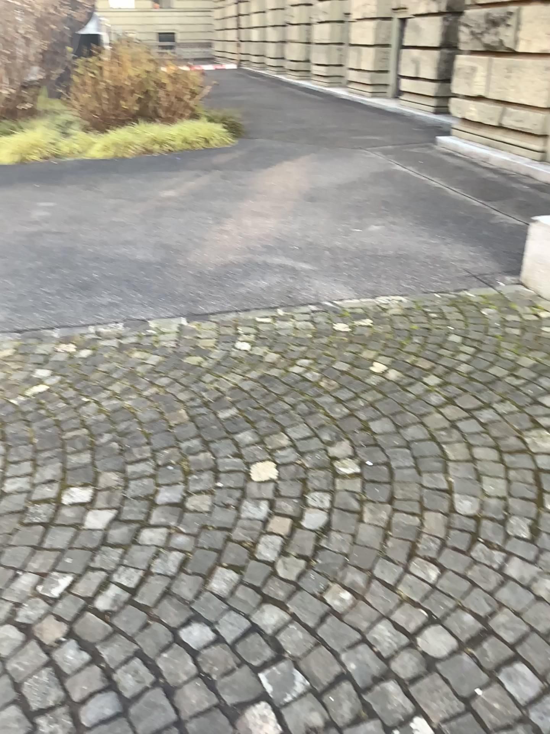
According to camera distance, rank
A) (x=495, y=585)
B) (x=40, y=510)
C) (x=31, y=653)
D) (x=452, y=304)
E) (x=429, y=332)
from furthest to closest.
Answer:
(x=452, y=304) > (x=429, y=332) > (x=40, y=510) > (x=495, y=585) > (x=31, y=653)

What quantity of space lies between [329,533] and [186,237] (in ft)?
10.9

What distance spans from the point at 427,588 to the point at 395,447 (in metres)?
0.69

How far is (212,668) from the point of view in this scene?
155cm

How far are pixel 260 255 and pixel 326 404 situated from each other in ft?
6.68

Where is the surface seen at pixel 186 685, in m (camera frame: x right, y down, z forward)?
(-0.22, 0.81, 1.51)

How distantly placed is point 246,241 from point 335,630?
3.56 meters

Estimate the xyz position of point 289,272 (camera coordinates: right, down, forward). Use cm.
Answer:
(10, -58, 410)

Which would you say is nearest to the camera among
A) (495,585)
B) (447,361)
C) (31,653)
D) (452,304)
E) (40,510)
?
(31,653)

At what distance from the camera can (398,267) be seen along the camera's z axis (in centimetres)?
418

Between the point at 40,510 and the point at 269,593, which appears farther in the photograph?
the point at 40,510

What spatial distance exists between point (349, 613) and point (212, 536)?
512 mm

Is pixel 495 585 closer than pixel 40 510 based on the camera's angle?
Yes

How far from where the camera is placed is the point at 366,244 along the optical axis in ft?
15.2

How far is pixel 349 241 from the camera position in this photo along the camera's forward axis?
4723mm

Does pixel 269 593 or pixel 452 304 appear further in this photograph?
pixel 452 304

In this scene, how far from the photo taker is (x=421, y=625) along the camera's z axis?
165cm

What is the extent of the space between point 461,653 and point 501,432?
1.06 metres

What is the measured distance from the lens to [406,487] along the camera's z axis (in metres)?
2.15

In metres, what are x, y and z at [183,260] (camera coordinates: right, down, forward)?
(-0.62, -0.67, 4.18)

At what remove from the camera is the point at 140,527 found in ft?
6.55

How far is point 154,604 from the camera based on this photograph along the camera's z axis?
1.72 metres

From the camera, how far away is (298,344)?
3150mm
